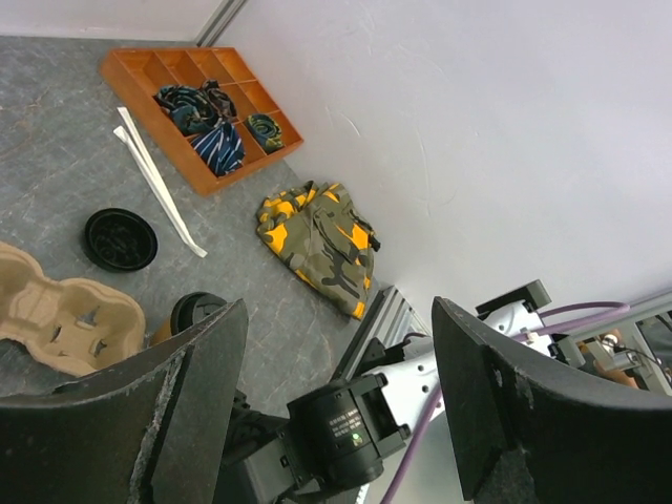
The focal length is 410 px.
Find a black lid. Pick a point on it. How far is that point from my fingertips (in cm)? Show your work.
Where the fingertips would meet: pixel (337, 305), depth: about 14.9 cm
Black lid: pixel (120, 240), depth: about 54.0 cm
Ahead = object depth - fingertip depth = 54.0 - 14.9 = 39.1 cm
Right of the fingertips: about -29.1 cm
Down from the fingertips: about -3.5 cm
Distance = sqrt(ahead^2 + right^2 + down^2) = sqrt(39.1^2 + (-29.1)^2 + (-3.5)^2) = 48.9 cm
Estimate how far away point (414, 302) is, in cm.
105.4
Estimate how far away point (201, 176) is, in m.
0.68
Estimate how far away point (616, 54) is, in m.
0.70
